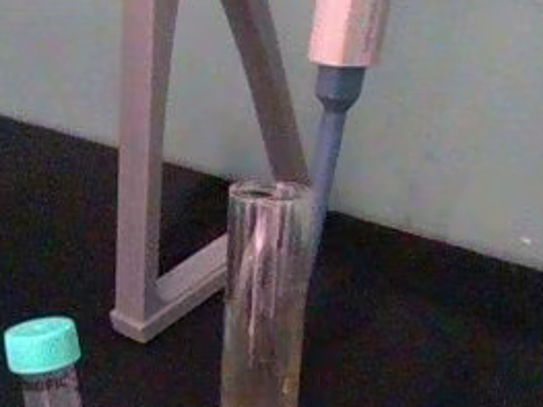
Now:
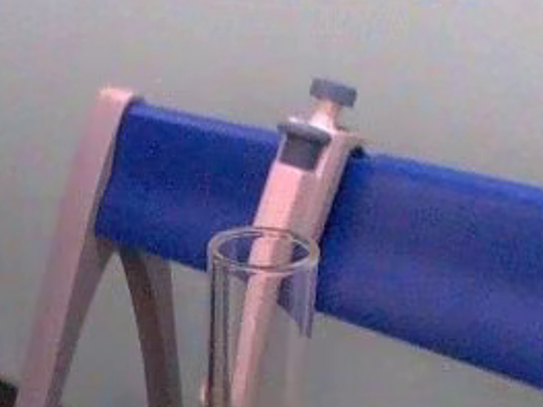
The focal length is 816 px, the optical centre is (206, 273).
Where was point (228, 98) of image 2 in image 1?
out of view
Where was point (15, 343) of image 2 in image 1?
[112, 99]
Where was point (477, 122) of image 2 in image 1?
out of view
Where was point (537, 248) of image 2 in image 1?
out of view
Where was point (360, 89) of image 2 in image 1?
out of view
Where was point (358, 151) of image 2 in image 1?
out of view
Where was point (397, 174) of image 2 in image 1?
out of view
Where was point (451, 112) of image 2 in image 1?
out of view
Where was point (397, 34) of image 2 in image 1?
out of view
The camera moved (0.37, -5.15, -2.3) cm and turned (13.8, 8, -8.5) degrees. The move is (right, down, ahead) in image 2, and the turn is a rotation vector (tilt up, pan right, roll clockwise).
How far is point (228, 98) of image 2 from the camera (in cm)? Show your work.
In image 1: out of view, so can't triangulate
Depth by eye: about 48.8 cm
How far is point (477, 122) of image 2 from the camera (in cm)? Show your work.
In image 1: out of view, so can't triangulate
Depth by eye: about 40.1 cm
